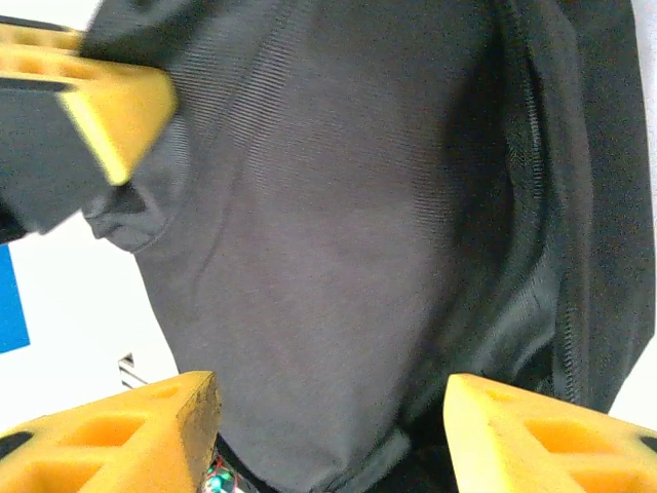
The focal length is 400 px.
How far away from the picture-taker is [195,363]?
0.26 m

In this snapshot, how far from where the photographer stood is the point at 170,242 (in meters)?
0.21

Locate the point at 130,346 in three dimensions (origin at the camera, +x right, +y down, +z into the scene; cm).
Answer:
(-34.1, 17.8, 70.1)

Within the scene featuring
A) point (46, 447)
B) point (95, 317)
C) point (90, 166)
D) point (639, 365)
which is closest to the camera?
point (46, 447)

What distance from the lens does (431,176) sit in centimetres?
13.9

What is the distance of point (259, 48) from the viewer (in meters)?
0.13

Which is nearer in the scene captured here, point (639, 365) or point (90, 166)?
point (90, 166)

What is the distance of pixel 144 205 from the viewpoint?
0.641ft

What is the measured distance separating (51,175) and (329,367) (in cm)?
13.1

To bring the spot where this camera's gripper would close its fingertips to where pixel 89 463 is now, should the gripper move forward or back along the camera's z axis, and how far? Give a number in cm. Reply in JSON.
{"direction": "back", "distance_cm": 3.5}

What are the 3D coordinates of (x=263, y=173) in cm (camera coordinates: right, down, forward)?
(-2.4, -2.8, 15.4)

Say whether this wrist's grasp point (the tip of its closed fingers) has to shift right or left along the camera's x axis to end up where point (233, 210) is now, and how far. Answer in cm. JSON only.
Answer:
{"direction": "left", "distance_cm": 4.1}

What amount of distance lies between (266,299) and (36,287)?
0.64 meters

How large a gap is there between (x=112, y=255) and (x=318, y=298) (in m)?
0.62

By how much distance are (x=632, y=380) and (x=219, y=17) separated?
0.26m

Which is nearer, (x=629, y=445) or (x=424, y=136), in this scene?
(x=629, y=445)

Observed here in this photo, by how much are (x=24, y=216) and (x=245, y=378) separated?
0.458ft

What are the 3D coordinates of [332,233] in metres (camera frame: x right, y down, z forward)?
(0.003, -0.004, 0.159)

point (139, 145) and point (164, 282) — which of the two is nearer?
point (139, 145)

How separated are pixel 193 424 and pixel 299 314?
0.348 ft

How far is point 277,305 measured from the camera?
19.0 centimetres

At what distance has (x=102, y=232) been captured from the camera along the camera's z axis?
0.740ft

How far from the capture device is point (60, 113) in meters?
0.11

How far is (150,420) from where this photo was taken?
0.225 feet

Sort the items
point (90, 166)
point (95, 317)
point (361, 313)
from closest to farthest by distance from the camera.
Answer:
1. point (90, 166)
2. point (361, 313)
3. point (95, 317)

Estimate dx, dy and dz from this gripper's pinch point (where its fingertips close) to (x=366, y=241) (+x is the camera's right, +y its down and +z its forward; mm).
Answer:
(14, -35, 61)

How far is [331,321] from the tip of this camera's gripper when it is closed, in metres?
0.08
